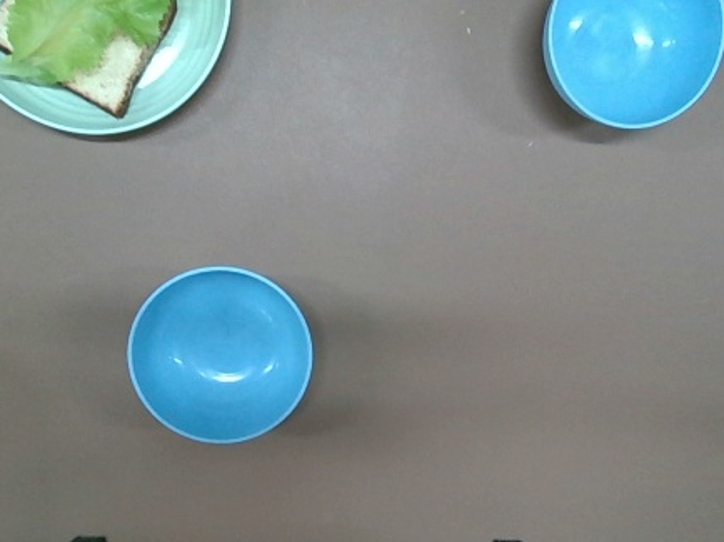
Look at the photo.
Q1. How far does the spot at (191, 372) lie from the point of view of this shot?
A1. roughly 51 centimetres

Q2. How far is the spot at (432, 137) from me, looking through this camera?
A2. roughly 52 centimetres

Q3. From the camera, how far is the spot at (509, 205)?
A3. roughly 54 centimetres

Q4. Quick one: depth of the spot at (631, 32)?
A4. roughly 52 centimetres

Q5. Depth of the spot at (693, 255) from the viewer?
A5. roughly 56 centimetres

